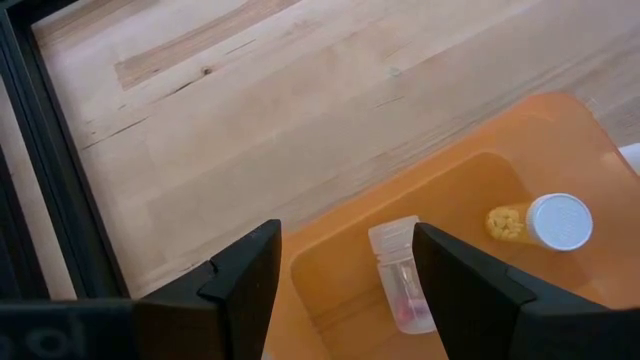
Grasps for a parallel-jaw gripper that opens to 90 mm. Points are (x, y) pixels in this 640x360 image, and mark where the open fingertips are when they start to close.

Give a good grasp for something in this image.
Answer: [[519, 181], [531, 269]]

